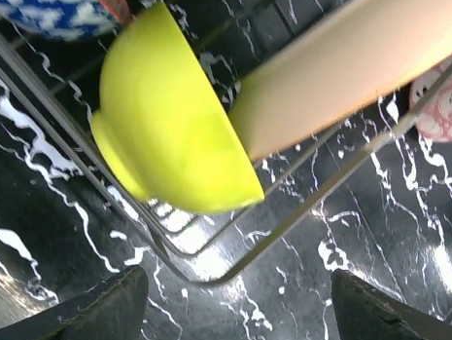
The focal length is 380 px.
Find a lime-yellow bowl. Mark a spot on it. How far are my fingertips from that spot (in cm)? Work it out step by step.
Where the fingertips would meet: pixel (240, 275), depth ≈ 14.9 cm
Lime-yellow bowl: pixel (167, 139), depth ≈ 16.1 cm
Forward = object depth - fingertip depth = 16.1 - 14.9 = 1.2 cm
Right of the fingertips ≈ -3.1 cm
Down from the fingertips ≈ -5.6 cm
Straight-line distance = √(forward² + right² + down²) = √(1.2² + (-3.1)² + (-5.6)²) = 6.5 cm
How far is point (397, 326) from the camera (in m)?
0.09
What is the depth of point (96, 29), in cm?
16.4
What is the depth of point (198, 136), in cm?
15.9
